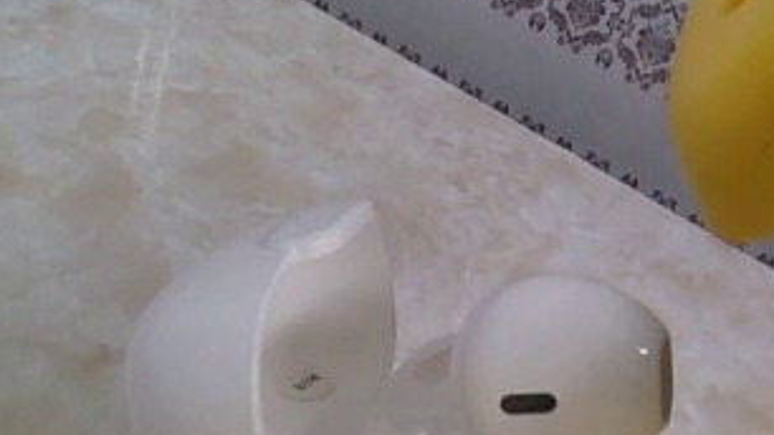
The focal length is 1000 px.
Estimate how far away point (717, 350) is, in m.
0.575
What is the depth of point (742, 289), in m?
0.638
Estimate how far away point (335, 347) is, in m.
0.084
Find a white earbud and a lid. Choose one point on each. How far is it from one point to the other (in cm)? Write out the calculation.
White earbud: pixel (565, 375), depth ≈ 7.1 cm
Lid: pixel (261, 355), depth ≈ 7.2 cm
Difference across the image ≈ 2.2 cm
Depth difference = 7.2 − 7.1 = 0.1 cm
Distance = √(difference across the image² + depth difference²) = √(2.2² + 0.1²) = 2.2 cm
